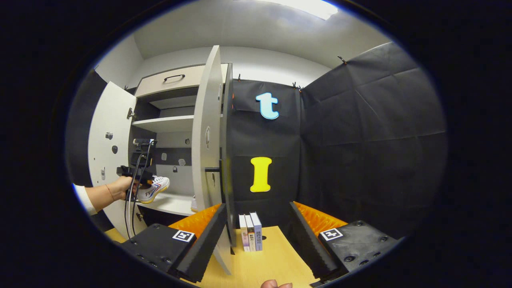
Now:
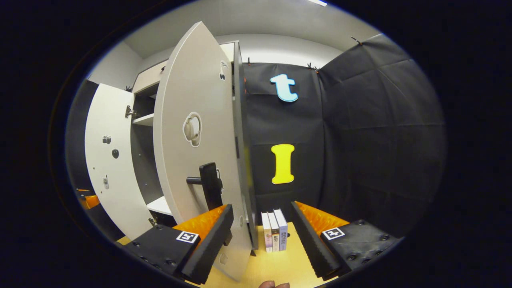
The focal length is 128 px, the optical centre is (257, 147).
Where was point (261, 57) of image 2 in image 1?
[250, 73]
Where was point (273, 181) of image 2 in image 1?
[251, 190]
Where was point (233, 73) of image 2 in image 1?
[224, 92]
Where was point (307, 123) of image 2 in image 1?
[285, 138]
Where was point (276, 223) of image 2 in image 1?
[251, 223]
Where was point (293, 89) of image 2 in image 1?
[275, 107]
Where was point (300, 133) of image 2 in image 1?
[278, 147]
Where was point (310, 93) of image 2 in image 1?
[290, 111]
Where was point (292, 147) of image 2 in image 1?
[269, 160]
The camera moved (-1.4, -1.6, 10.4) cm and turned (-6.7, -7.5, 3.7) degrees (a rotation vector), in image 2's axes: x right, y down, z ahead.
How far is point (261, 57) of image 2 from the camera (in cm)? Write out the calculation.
Match in image 1: (250, 73)
Lens distortion: too large to triangulate
Depth by eye: about 92.1 cm
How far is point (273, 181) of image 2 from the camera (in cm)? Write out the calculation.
Match in image 1: (251, 190)
Lens distortion: too large to triangulate
Depth by eye: about 90.2 cm
